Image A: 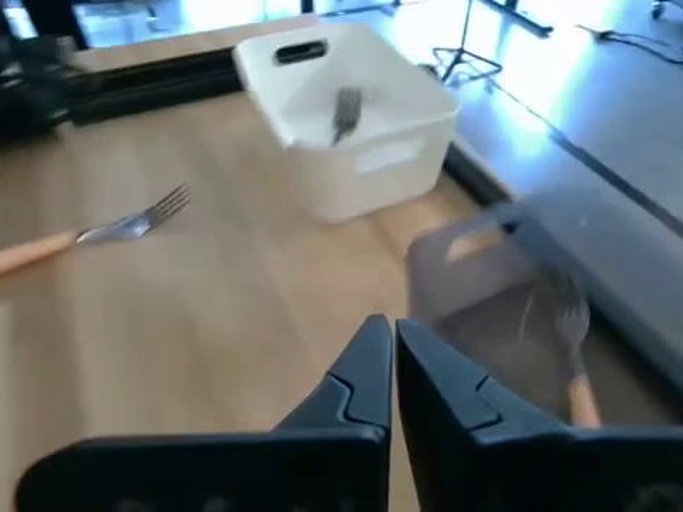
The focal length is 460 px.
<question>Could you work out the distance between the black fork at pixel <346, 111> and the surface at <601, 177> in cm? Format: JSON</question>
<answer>{"value_cm": 165.0}</answer>
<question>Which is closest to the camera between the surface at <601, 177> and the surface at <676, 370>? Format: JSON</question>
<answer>{"value": "surface at <676, 370>"}</answer>
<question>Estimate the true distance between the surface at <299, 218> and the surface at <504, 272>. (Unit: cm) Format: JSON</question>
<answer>{"value_cm": 17.1}</answer>
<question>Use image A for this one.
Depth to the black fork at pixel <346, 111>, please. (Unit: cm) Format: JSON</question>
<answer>{"value_cm": 48.0}</answer>
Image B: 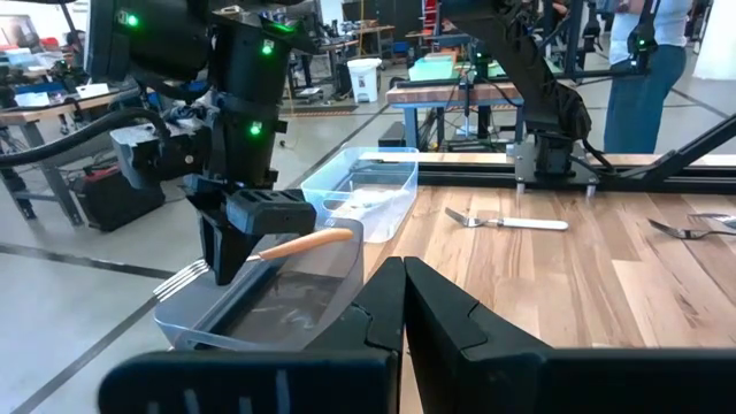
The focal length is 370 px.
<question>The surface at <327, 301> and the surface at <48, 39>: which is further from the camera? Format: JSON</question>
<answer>{"value": "surface at <48, 39>"}</answer>
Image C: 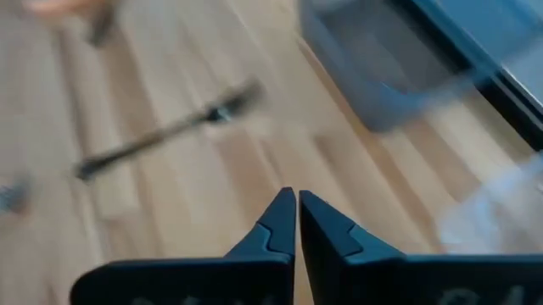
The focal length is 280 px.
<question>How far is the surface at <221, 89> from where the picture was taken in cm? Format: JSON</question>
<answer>{"value_cm": 30.9}</answer>
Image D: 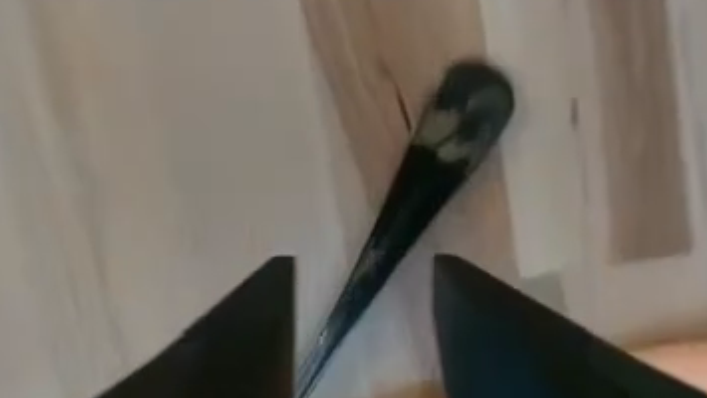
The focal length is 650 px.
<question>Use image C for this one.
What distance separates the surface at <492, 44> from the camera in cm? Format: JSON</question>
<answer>{"value_cm": 27.0}</answer>
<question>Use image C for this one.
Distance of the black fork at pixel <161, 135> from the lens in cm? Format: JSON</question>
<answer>{"value_cm": 29.2}</answer>
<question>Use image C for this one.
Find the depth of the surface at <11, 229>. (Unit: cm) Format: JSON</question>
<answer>{"value_cm": 26.2}</answer>
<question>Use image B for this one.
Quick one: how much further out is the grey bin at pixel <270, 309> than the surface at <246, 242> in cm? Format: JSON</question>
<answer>{"value_cm": 11.7}</answer>
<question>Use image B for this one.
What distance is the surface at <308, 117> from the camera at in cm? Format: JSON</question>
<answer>{"value_cm": 510.0}</answer>
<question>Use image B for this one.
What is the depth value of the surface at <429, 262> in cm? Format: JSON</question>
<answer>{"value_cm": 48.4}</answer>
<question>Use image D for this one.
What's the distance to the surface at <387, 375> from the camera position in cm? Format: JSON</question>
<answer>{"value_cm": 17.8}</answer>
